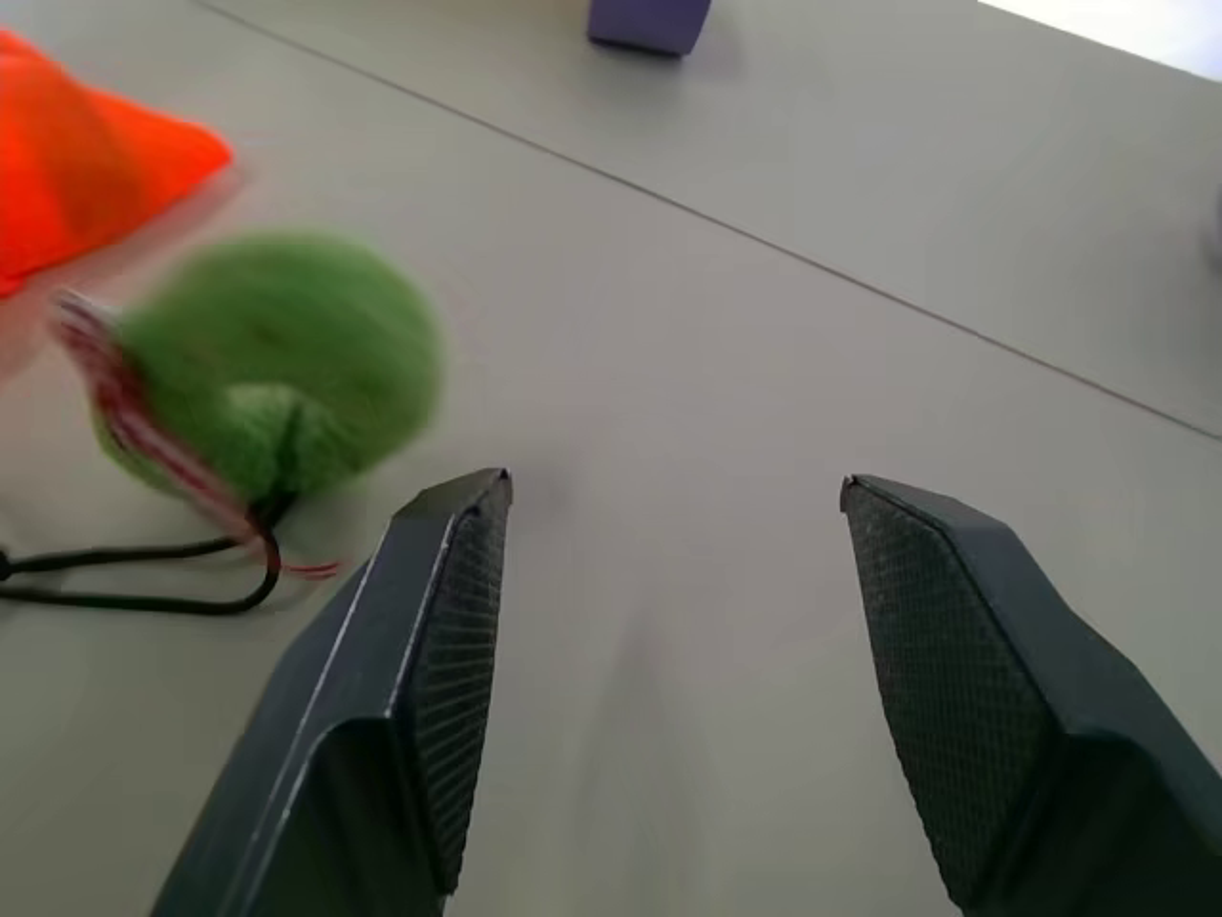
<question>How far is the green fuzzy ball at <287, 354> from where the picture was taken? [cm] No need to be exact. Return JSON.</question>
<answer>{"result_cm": 14}</answer>
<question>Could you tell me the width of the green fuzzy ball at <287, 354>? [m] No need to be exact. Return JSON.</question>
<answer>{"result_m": 0.05}</answer>
